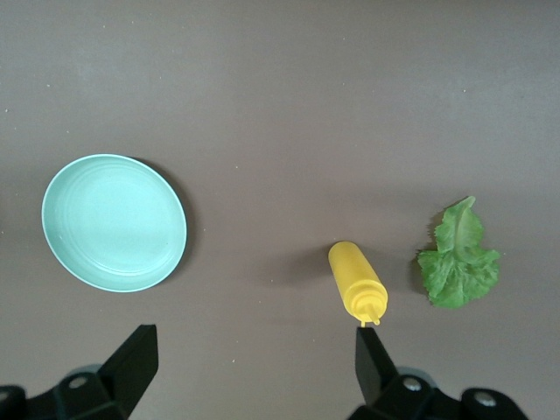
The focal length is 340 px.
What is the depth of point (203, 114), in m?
0.448
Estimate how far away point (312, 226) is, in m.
0.486
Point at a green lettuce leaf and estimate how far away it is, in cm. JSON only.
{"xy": [459, 271], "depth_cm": 49.1}
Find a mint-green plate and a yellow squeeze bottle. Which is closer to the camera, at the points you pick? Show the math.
Mint-green plate: pixel (115, 222), depth ≈ 48.2 cm
Yellow squeeze bottle: pixel (364, 295), depth ≈ 35.2 cm
Compare the depths: 35.2 < 48.2
Answer: yellow squeeze bottle
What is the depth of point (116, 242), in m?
0.490
